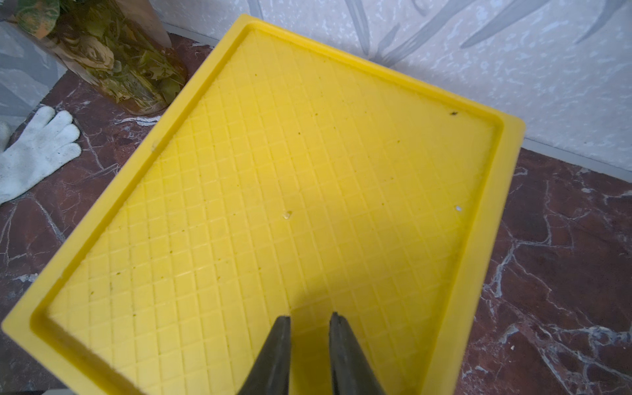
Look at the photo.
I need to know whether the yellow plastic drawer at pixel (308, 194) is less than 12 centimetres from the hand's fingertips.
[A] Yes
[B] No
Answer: A
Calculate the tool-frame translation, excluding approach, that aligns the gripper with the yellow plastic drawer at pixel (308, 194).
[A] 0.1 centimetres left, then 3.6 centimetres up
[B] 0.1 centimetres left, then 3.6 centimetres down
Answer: A
